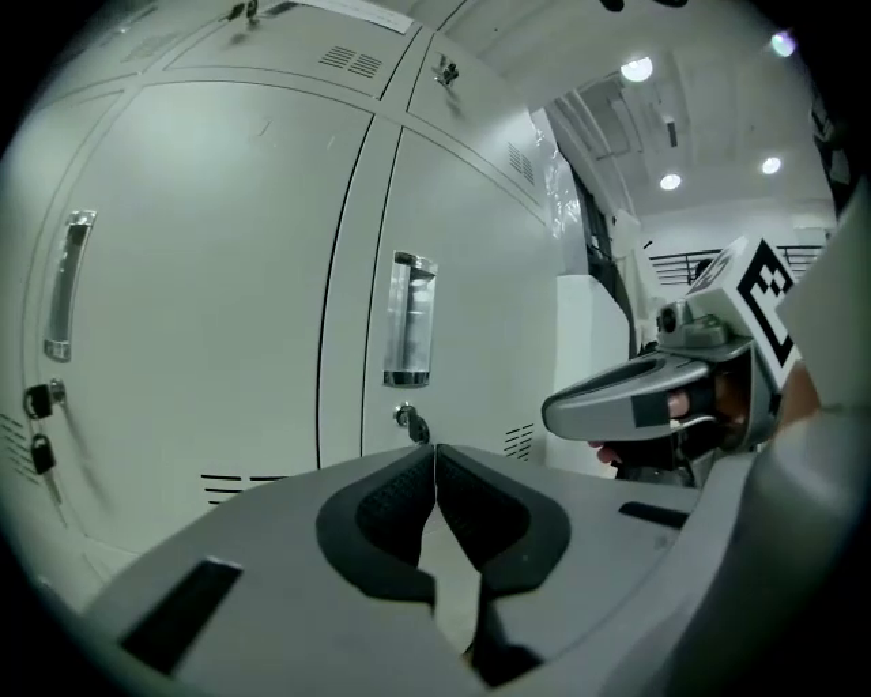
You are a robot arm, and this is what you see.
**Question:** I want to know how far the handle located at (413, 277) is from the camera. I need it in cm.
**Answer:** 16.3cm

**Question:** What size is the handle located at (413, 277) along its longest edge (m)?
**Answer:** 0.108m

